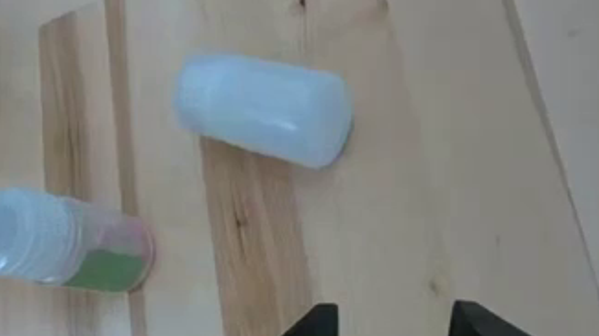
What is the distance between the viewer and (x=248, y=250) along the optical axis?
0.754ft

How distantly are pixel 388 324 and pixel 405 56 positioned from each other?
0.098 metres

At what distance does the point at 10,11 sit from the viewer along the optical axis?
0.335 metres

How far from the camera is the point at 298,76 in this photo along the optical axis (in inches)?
8.35

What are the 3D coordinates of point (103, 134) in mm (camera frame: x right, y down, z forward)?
(-89, -14, 281)

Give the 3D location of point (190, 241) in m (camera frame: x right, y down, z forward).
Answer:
(-0.044, 0.030, 0.243)

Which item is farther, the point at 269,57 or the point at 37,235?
the point at 269,57

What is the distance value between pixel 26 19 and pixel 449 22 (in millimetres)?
225

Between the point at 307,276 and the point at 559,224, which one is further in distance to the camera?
the point at 307,276

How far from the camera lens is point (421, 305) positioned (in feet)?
0.637

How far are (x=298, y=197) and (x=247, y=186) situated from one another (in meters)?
0.024

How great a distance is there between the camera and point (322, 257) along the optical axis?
0.707ft

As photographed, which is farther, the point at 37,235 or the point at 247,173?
the point at 247,173

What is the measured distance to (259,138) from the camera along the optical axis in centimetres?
21.3

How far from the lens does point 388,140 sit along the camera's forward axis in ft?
0.712

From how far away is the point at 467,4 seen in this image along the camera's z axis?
0.218 m

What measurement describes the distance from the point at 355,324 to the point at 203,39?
0.142m

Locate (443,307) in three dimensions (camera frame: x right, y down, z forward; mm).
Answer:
(48, 46, 191)

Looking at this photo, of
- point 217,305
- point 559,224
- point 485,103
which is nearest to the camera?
point 559,224

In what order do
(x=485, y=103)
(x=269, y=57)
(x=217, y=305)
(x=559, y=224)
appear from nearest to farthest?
(x=559, y=224) < (x=485, y=103) < (x=217, y=305) < (x=269, y=57)

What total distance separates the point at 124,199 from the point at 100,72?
67 mm

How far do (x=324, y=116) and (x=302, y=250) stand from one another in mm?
50

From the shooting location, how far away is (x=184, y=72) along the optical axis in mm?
229
